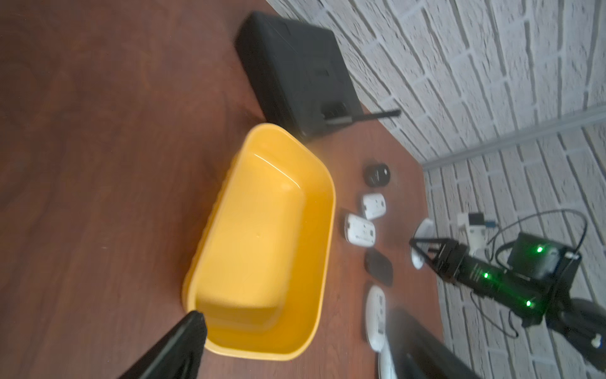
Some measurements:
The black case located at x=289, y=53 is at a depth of 335 millimetres.
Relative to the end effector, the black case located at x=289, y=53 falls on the left.
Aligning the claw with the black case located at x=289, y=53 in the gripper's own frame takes 14 millimetres to the left and 124 millimetres up.
